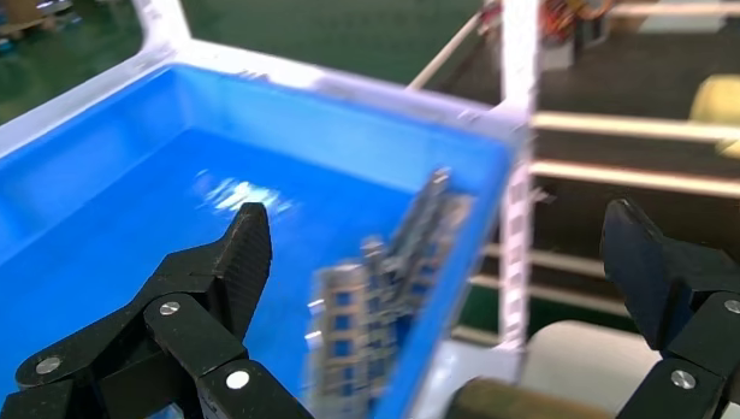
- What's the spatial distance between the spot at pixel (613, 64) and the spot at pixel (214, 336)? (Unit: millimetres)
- 1384 mm.
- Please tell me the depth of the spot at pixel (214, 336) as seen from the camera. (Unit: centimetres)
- 9.8 cm.
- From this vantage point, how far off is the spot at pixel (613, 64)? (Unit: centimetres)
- 126.3 cm.
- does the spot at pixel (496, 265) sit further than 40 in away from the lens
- Yes.
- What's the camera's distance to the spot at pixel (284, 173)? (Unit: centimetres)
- 50.6 cm.
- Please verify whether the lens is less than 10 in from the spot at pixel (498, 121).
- No.
